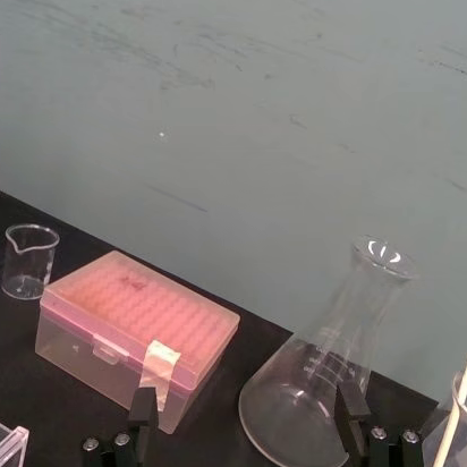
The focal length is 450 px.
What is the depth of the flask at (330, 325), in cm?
29.1
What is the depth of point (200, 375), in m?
0.270
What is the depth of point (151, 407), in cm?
16.1
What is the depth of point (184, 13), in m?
0.630
